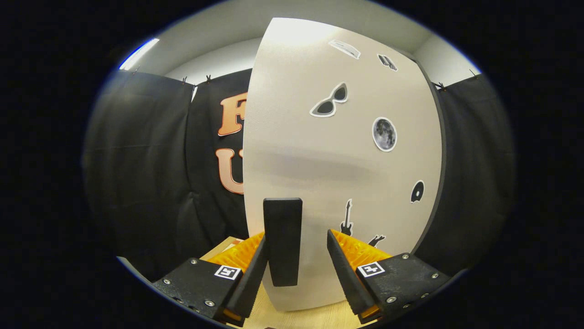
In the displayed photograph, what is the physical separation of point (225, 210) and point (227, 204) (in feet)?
0.18

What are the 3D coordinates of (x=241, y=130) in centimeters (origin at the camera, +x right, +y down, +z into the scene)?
(-30.6, -25.7, 76.4)

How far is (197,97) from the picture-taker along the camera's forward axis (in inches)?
32.72

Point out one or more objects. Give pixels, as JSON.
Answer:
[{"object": "white shoe cabinet door", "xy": [319, 164]}]

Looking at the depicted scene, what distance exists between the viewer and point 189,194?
2.604 feet

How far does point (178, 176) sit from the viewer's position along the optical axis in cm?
75.4

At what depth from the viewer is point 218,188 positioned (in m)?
0.81

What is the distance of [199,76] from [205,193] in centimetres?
112.7

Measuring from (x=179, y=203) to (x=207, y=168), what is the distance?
1.107 feet

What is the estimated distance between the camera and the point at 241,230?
814mm

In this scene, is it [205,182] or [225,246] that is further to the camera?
[205,182]

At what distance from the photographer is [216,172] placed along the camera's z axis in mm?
807

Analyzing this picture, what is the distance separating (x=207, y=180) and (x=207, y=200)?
14.9 centimetres

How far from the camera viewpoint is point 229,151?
782 millimetres

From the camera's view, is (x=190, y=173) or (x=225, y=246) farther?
(x=190, y=173)

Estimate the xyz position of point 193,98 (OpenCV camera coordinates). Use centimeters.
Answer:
(-80.8, -65.3, 83.4)

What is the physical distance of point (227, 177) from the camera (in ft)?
2.60
